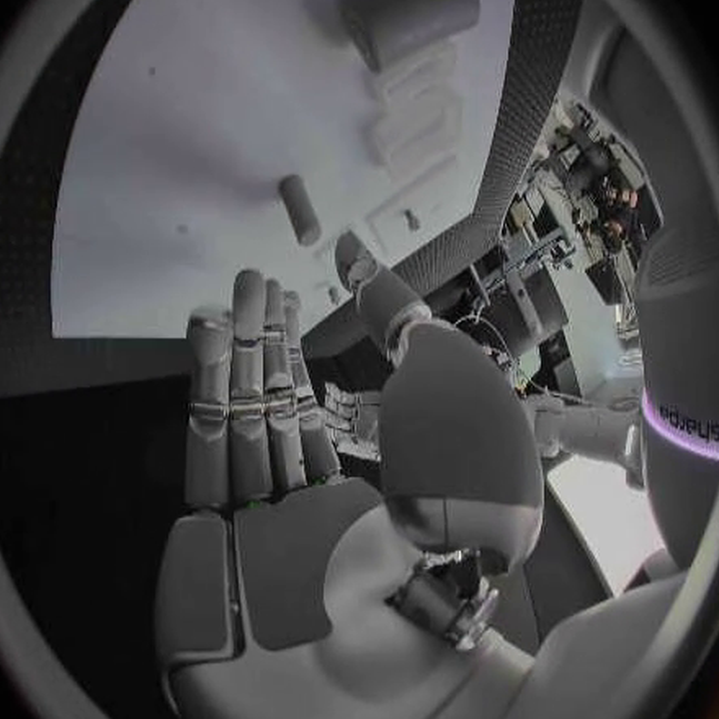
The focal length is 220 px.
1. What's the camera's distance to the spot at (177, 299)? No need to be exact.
About 0.15 meters
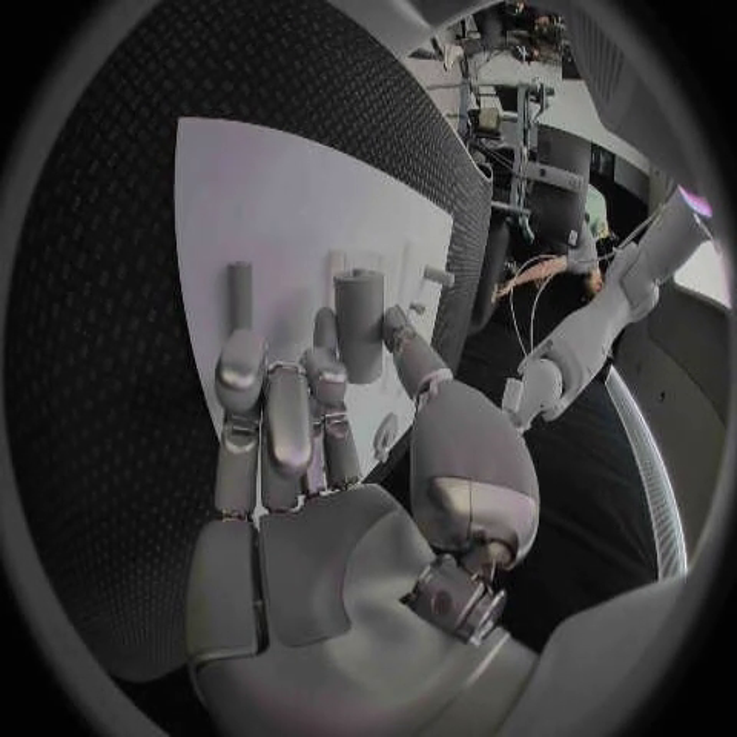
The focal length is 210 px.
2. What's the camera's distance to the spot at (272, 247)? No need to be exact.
About 0.12 meters
